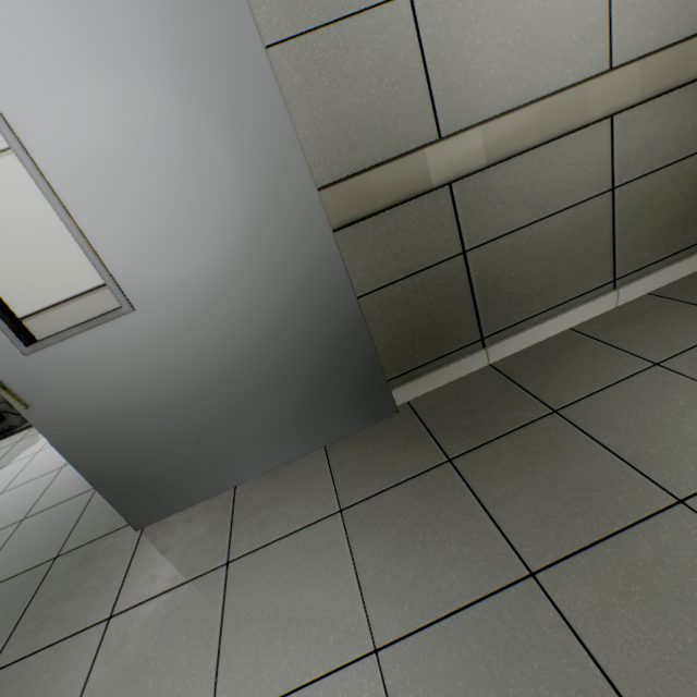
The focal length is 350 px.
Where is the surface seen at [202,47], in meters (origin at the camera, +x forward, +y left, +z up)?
(1.12, 0.47, 0.96)

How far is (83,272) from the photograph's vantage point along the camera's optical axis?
1.36 m

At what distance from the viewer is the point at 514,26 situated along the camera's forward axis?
4.46ft

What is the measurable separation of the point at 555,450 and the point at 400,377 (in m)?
0.77

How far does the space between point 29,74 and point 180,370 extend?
1053 mm

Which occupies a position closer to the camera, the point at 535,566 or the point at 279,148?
the point at 535,566

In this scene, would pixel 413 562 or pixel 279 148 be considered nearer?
pixel 413 562

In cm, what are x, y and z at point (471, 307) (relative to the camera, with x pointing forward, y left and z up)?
(179, -63, 21)

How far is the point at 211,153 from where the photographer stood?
1.23m

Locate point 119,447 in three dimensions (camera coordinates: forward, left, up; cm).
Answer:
(157, 103, -44)

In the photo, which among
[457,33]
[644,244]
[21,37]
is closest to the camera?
[21,37]

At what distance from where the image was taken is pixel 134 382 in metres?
1.47

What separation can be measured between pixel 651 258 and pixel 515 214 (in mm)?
934

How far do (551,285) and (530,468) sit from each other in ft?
3.39

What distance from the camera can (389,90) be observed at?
53.1 inches

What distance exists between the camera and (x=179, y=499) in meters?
1.74

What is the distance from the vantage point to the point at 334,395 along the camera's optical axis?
1.71 m

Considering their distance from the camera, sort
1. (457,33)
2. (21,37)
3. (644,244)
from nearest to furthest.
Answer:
1. (21,37)
2. (457,33)
3. (644,244)

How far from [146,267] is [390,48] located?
4.03 ft

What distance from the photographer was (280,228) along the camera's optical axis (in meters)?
1.37

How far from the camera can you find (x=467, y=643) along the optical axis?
93 centimetres

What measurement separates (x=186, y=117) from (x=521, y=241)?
1515mm

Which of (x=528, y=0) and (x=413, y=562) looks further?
(x=528, y=0)
